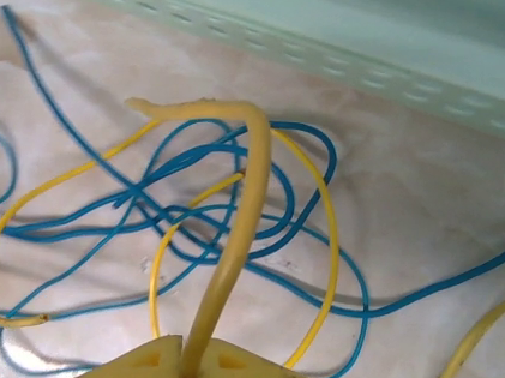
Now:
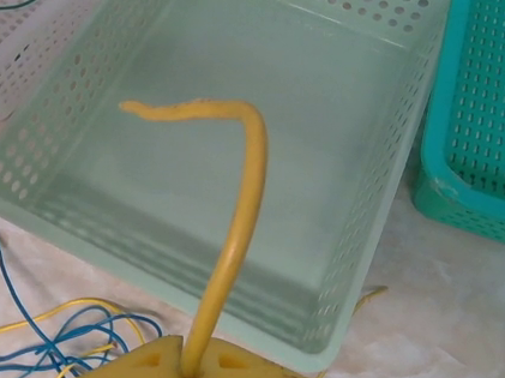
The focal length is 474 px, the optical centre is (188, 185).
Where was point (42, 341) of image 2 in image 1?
[121, 187]
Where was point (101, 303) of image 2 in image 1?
[209, 111]
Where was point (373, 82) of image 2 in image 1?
out of view
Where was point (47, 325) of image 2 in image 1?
[125, 161]
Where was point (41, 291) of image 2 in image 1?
[105, 104]
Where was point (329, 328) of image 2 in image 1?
out of view
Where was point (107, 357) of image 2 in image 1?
[235, 201]
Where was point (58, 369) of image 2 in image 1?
[156, 228]
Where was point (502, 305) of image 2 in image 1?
out of view
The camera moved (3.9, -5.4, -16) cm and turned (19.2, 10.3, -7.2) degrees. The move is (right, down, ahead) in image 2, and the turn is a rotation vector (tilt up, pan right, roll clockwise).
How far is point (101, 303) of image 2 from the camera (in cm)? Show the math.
In image 1: (209, 111)
Lens distortion: small
Without the rotation = (209, 111) rotated by (-19.2, -10.3, 7.2) degrees = (122, 269)
Disparity in y = 269 - 303 = -34 px
Pixels from centre = 269 - 185 = 84 px
Depth = (focal length × move down - pixels from centre × move ahead) / disparity = (474 × (-5.4) - 84 × (-16)) / (-34) = (-2559.6 - (-1344)) / (-34) = -1215.6 / (-34) = 35.8 cm
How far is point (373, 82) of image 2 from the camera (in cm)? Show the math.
In image 1: out of view, so can't triangulate
Depth ≈ 42.9 cm
